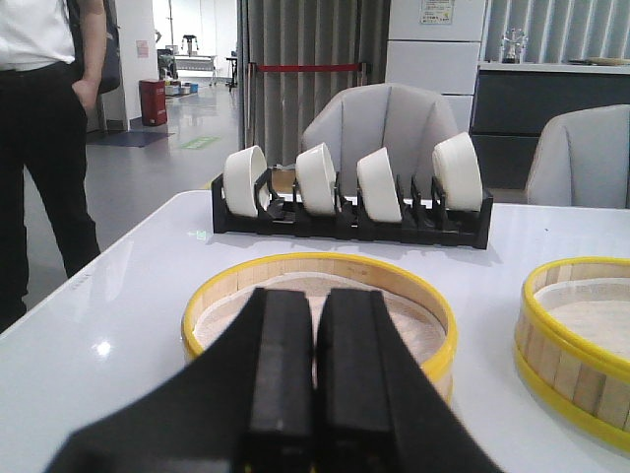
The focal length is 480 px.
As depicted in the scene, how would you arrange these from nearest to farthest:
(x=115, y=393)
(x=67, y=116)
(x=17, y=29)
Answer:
(x=115, y=393) < (x=17, y=29) < (x=67, y=116)

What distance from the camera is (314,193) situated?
0.716 meters

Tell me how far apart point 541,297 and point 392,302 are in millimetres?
147

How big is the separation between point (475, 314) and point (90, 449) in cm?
51.6

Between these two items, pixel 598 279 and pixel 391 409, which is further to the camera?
pixel 598 279

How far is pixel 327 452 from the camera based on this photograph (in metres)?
0.072

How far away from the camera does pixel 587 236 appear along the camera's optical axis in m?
0.762

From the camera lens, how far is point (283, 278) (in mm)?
503

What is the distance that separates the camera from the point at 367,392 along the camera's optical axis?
0.079m

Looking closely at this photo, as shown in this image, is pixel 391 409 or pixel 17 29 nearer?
pixel 391 409

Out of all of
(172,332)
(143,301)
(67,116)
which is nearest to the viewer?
(172,332)

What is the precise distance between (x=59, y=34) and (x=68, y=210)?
0.611m

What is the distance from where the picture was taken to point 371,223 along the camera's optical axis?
0.717 metres

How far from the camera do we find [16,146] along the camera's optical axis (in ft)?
5.270

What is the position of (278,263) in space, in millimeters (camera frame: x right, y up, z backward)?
(-39, -51, -498)

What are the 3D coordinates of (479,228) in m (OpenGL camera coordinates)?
(0.234, -0.019, -0.690)

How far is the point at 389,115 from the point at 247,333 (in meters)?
1.545

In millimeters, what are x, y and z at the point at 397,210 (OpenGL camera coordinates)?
(118, 6, -700)

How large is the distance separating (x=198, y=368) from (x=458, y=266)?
602mm

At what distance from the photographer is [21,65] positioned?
150.2cm

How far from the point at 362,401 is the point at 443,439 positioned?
1.3cm

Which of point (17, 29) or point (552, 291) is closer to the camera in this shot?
point (552, 291)

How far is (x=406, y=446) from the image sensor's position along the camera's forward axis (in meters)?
0.068
